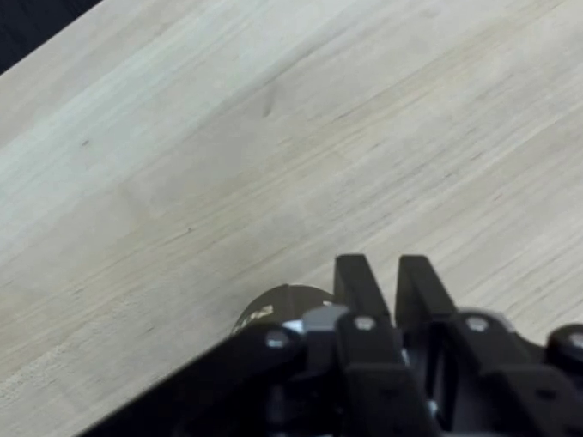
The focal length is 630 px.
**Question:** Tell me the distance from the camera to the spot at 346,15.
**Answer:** 26.9 centimeters.

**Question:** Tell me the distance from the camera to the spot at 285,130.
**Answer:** 27.6 centimeters.

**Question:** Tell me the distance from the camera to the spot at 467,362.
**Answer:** 11.7 centimeters.

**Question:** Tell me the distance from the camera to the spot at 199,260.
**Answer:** 28.3 centimeters.

